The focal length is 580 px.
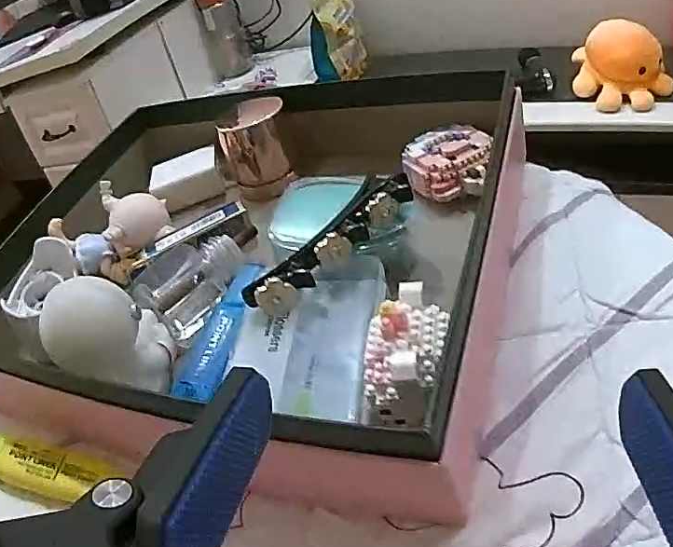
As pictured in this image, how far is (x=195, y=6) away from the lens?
1249mm

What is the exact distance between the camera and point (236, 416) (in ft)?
0.327

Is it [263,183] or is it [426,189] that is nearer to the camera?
[426,189]

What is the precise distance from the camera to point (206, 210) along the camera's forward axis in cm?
37.0

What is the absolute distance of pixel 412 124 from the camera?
13.10 inches

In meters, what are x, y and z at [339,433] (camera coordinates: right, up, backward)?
(0.000, -0.045, -0.157)

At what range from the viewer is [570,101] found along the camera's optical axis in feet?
3.082

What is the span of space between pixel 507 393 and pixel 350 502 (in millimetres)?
73

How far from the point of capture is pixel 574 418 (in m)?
0.191

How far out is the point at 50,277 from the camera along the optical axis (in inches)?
11.10

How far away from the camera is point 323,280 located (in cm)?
23.6

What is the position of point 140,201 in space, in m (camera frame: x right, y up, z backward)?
(-0.118, 0.040, -0.326)

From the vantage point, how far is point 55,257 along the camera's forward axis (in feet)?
0.943

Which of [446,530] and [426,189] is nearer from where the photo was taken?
[446,530]

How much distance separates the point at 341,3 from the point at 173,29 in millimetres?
390

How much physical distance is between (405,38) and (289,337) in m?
1.216

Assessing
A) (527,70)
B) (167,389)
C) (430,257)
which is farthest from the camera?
(527,70)

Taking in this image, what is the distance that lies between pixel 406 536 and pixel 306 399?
0.191 ft

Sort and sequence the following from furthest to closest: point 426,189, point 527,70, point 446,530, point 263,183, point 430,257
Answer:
point 527,70 > point 263,183 > point 426,189 > point 430,257 > point 446,530

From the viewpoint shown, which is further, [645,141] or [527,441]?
[645,141]

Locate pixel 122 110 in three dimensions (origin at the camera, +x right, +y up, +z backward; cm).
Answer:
(-44.9, 32.0, -109.1)

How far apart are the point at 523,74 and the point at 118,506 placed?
1.108 metres

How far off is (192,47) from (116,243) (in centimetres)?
110.3
